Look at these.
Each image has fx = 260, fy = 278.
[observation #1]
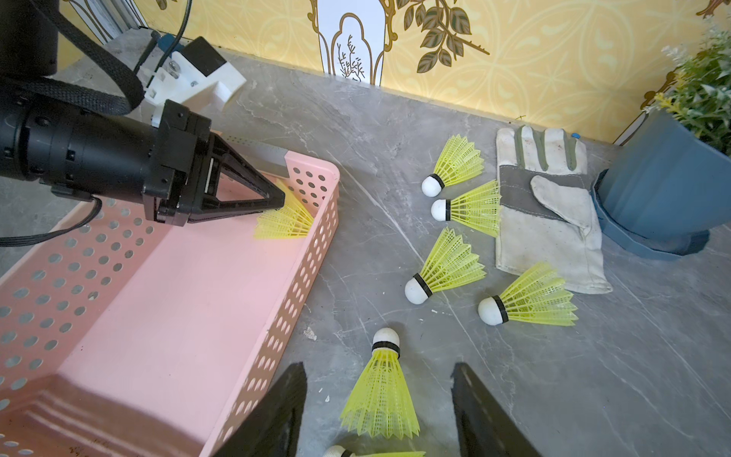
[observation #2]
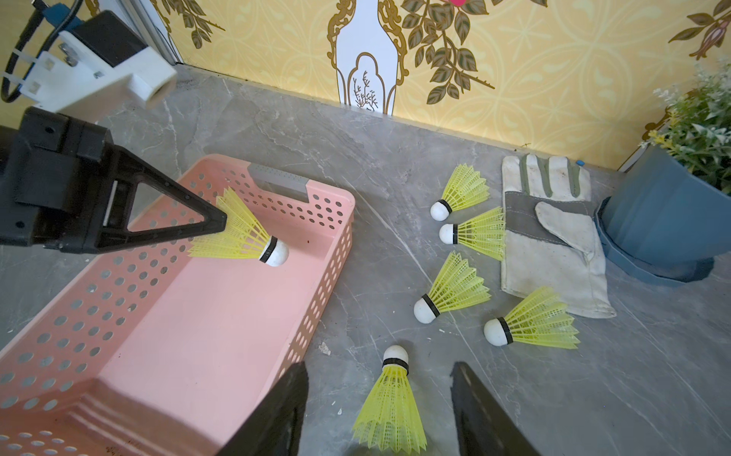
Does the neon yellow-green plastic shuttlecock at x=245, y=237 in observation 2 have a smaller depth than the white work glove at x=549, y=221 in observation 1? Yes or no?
yes
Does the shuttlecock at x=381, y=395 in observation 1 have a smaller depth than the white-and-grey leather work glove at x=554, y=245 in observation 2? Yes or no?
yes
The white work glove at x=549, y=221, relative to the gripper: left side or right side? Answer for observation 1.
right
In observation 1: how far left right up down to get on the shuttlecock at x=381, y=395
right: 0.2 inches, down: 5.1 inches
